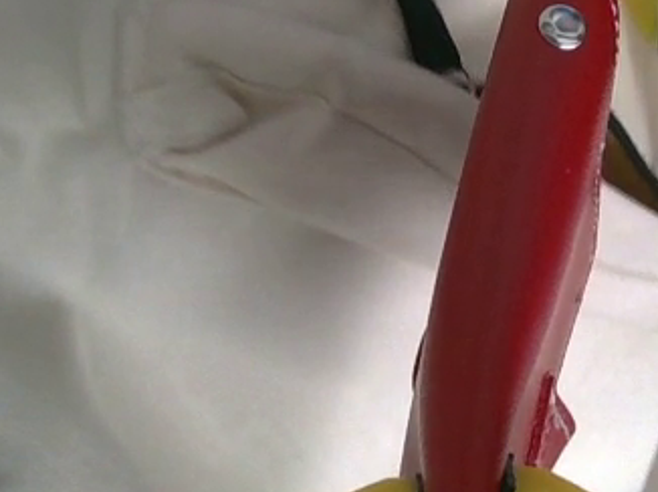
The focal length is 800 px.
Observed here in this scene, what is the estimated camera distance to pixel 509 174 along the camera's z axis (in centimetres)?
9.1

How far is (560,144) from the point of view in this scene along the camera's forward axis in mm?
91

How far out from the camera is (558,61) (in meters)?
0.092

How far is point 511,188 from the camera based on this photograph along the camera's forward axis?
3.58 inches

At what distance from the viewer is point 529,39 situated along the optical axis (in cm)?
9.3

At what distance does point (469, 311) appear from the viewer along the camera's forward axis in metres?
0.089

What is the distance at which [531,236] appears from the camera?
90 millimetres
